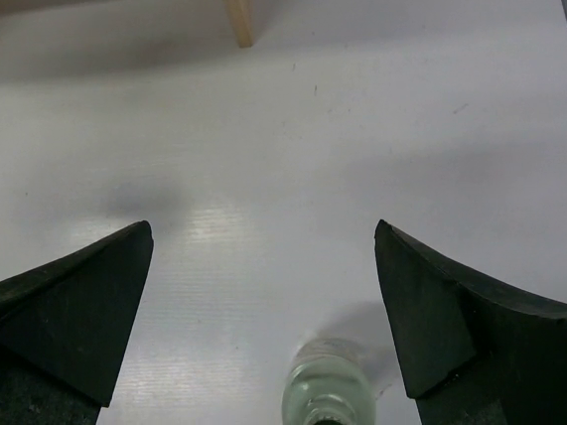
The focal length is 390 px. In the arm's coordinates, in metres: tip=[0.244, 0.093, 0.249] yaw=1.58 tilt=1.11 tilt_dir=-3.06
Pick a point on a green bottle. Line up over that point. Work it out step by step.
Green bottle: at (328, 392)
Where the gripper would land: (308, 258)
Gap right in the image ≈ 0.020 m
Gap up in the image ≈ -0.084 m
Image right, in the arm's axes = (cos(yaw), sin(yaw)) = (cos(1.58), sin(1.58)) = (-0.009, 1.000)
Image up, in the arm's axes = (-sin(yaw), cos(yaw)) = (-1.000, -0.009)
Move = gap right × image right + gap up × image up = 0.020 × (-0.009, 1.000) + (-0.084) × (-1.000, -0.009) = (0.084, 0.021) m
New position = tip + move = (0.244, 0.093) + (0.084, 0.021) = (0.328, 0.114) m
Distance to move = √(0.084² + 0.021²) = 0.087 m
Lined up to begin with (within 0.02 m)? 0.087 ≥ 0.02, so no
